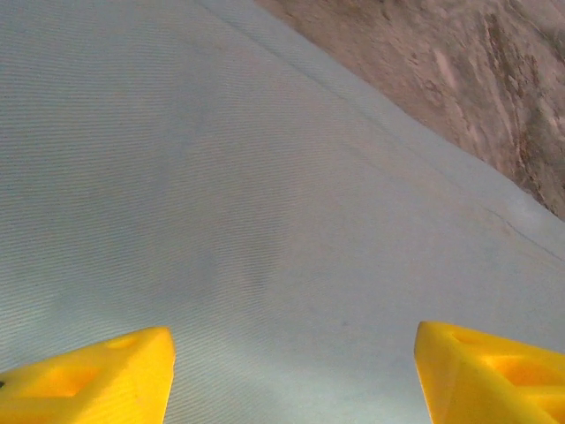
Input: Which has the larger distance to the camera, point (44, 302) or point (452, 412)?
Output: point (44, 302)
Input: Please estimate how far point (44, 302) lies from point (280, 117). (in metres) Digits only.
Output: 0.136
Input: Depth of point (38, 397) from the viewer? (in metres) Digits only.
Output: 0.061
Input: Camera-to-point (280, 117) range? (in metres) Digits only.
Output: 0.187
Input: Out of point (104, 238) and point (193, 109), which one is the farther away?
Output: point (193, 109)
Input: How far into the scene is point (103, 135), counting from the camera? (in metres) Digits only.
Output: 0.145
